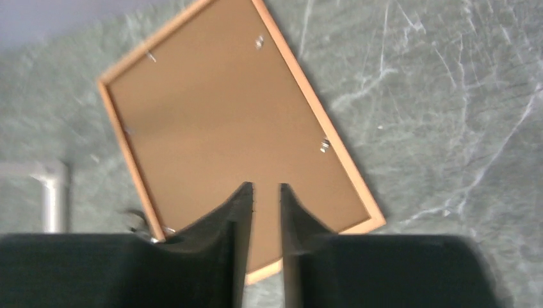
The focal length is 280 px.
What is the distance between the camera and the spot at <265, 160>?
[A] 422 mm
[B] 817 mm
A
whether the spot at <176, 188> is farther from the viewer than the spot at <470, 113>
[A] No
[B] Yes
B
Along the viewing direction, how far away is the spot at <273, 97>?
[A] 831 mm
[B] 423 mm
B
